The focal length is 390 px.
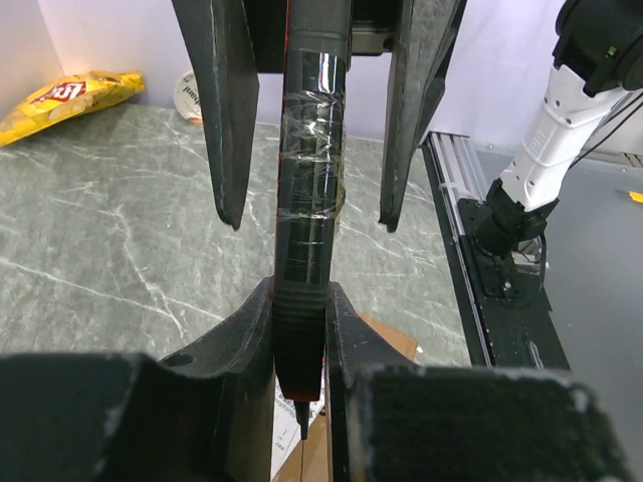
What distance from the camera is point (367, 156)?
29.35 inches

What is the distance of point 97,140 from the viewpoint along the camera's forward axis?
25.16 inches

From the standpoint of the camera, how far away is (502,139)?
0.848m

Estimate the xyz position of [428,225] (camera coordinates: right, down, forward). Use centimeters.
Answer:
(18.4, -3.1, 67.0)

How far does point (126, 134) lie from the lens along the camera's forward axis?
25.95 inches

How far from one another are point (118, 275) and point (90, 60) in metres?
0.432

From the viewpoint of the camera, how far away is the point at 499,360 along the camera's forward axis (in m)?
0.540

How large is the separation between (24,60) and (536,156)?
0.766 meters

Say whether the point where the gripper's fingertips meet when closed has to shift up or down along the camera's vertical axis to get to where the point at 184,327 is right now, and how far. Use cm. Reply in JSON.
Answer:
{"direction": "down", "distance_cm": 8.7}

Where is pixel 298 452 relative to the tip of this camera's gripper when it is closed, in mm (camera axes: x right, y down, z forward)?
(-12, 163, 188)

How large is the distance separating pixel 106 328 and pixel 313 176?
458mm

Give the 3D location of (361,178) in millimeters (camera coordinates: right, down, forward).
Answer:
(73, -117, 706)

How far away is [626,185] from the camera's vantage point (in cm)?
85.5

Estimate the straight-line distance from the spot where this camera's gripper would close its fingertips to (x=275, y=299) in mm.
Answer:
35

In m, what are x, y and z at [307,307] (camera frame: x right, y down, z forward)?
(-0.003, 0.018, 0.112)

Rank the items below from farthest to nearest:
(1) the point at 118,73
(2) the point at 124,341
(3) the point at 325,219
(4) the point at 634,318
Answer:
1. (1) the point at 118,73
2. (4) the point at 634,318
3. (2) the point at 124,341
4. (3) the point at 325,219

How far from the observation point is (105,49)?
26.50 inches

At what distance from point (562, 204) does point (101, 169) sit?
834 mm

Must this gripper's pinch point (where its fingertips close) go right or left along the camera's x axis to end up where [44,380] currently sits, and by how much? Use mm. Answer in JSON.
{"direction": "left", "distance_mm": 18}

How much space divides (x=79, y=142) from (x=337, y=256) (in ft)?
1.488

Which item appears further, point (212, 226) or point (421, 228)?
point (421, 228)

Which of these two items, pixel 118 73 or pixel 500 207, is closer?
pixel 500 207

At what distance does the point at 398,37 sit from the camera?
11.2cm

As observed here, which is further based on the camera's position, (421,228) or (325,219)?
(421,228)

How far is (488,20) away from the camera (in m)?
0.649

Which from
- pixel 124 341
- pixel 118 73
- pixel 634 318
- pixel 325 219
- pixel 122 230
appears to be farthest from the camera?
pixel 118 73

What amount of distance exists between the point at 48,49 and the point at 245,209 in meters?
0.443
